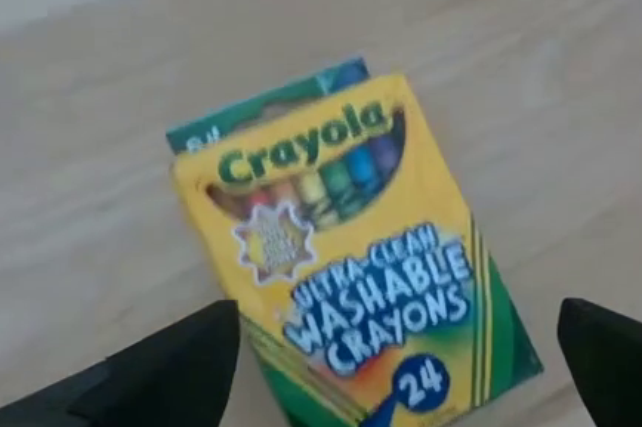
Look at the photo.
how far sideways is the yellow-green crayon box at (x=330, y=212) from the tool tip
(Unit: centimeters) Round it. Left by 2cm.
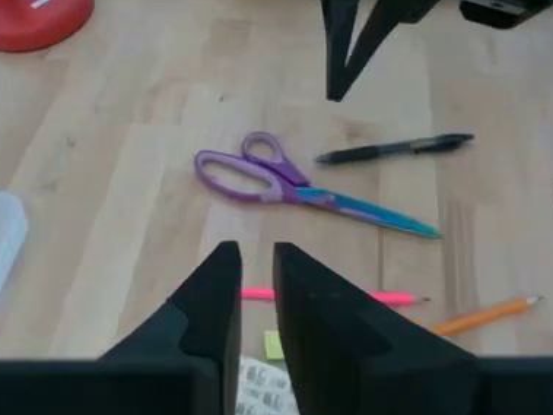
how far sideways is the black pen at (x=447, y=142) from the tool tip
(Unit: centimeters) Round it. Right by 19cm.
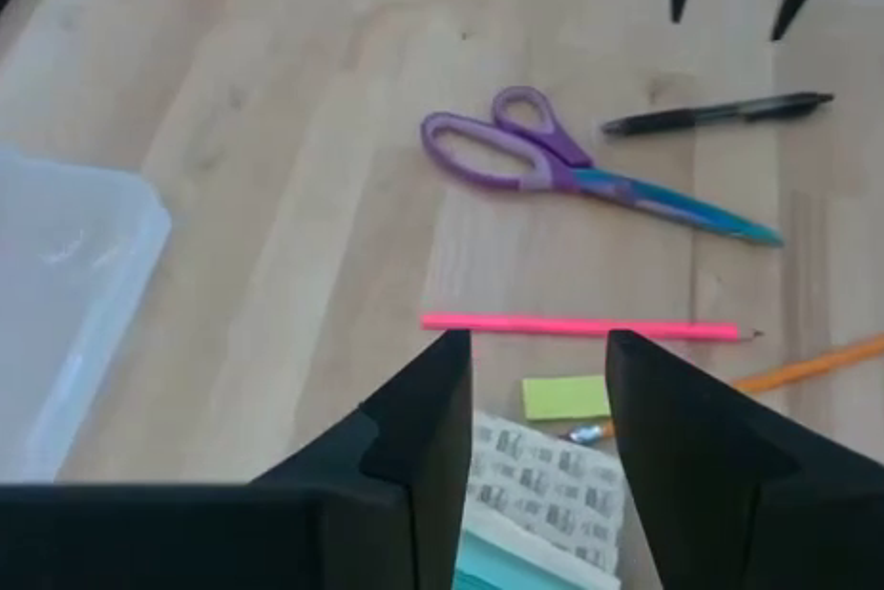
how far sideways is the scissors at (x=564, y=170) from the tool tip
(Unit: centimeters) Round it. Right by 3cm.
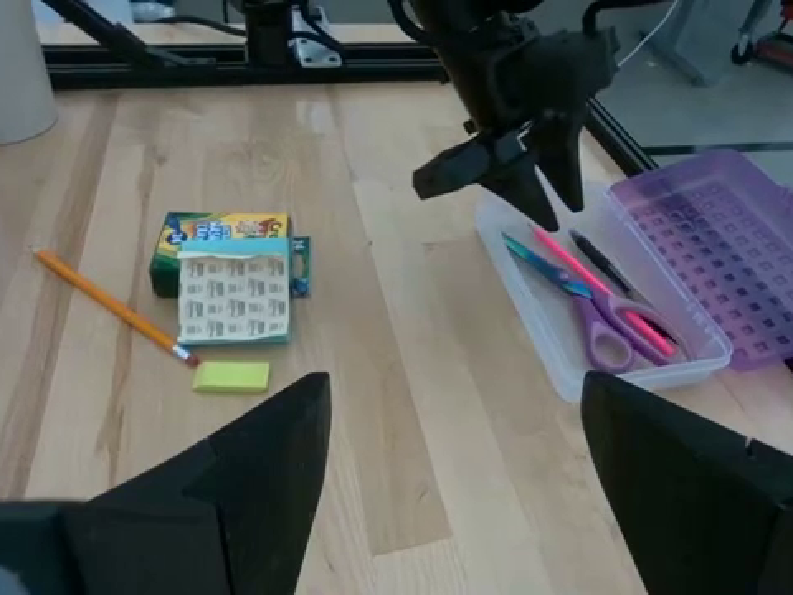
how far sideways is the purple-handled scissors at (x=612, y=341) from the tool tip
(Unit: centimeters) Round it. Right by 15cm.
